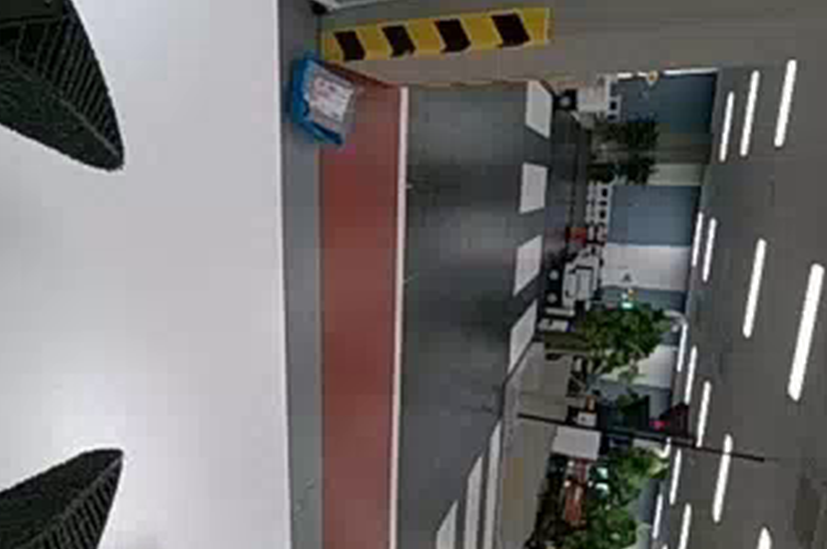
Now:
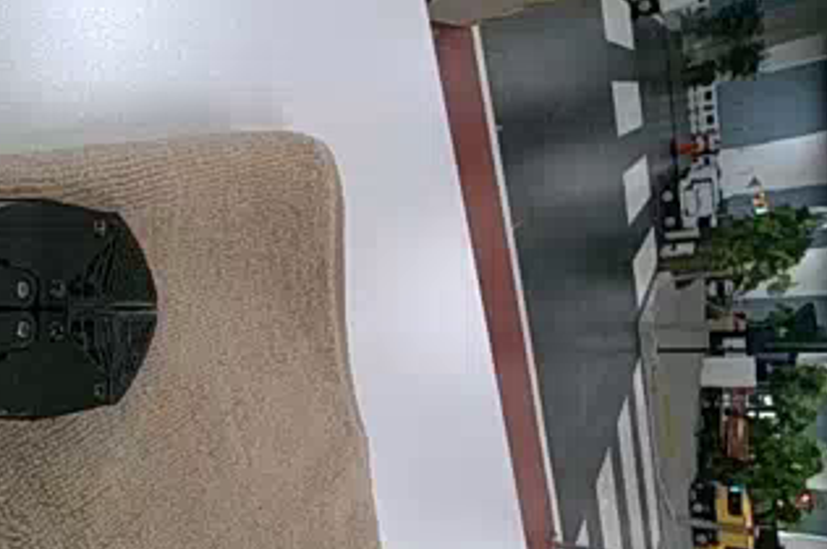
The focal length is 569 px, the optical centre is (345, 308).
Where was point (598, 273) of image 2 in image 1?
[478, 334]
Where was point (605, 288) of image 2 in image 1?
[482, 349]
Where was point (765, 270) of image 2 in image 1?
[620, 358]
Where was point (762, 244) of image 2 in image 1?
[622, 335]
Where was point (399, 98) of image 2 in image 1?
[226, 215]
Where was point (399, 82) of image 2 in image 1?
[230, 201]
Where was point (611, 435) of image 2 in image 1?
[460, 489]
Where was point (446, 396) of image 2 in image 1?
[224, 487]
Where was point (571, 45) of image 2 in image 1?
[493, 122]
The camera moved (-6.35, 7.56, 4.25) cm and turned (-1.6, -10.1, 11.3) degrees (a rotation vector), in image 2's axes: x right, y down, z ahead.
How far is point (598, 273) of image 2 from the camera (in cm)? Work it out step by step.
In image 1: (478, 334)
Lens distortion: small
With the camera's turn undone = (478, 334) rotated by (1.6, 10.1, -11.3) degrees = (590, 281)
Parallax in x = 590 - 598 = -8 px, too small to triangulate
Depth ≈ 462.9 cm
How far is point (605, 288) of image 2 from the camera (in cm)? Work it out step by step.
In image 1: (482, 349)
Lens distortion: small
With the camera's turn undone = (482, 349) rotated by (1.6, 10.1, -11.3) degrees = (597, 296)
Parallax in x = 597 - 605 = -8 px, too small to triangulate
Depth ≈ 484.0 cm
